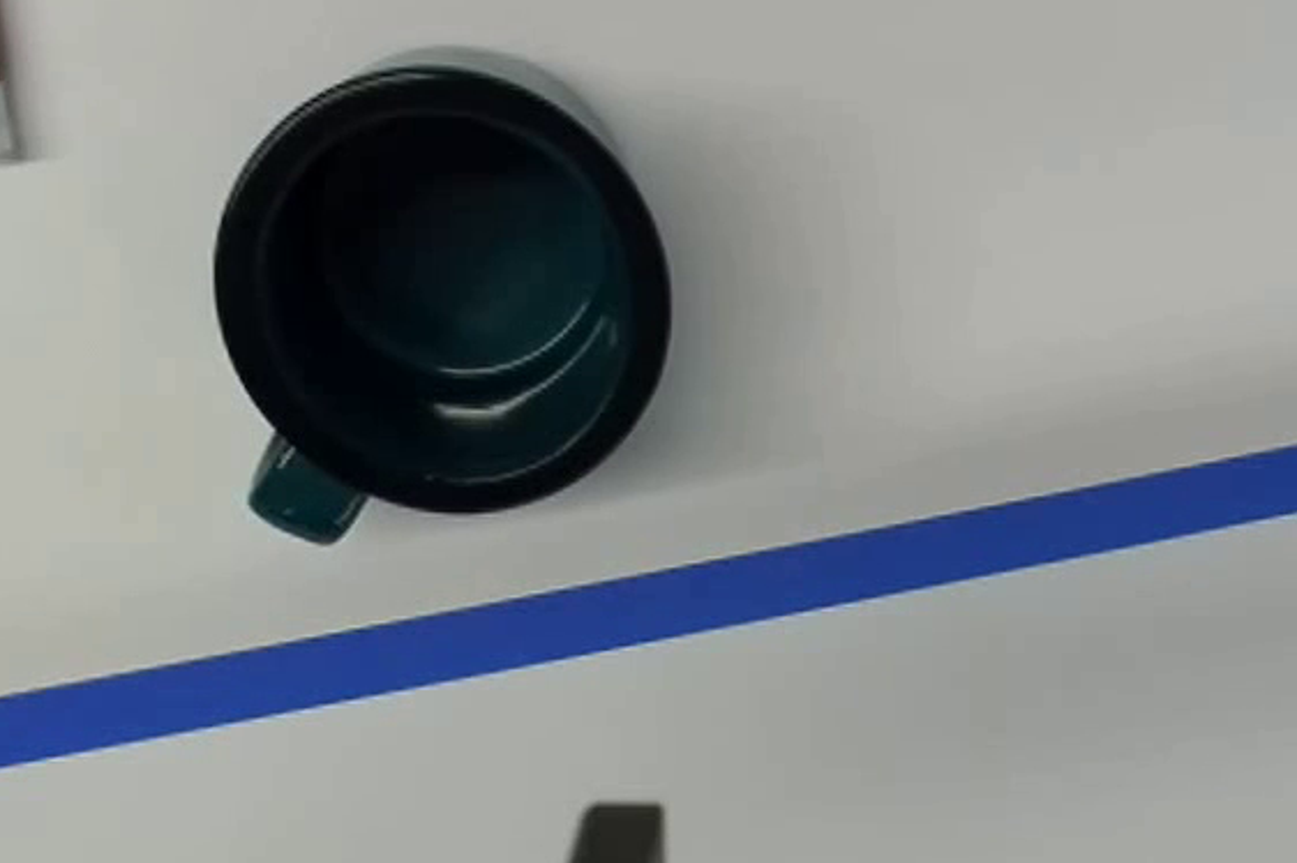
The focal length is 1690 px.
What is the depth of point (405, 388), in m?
0.449
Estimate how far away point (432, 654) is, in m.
0.527
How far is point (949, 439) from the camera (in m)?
0.522
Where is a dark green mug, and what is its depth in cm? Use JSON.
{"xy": [441, 282], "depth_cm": 46.7}
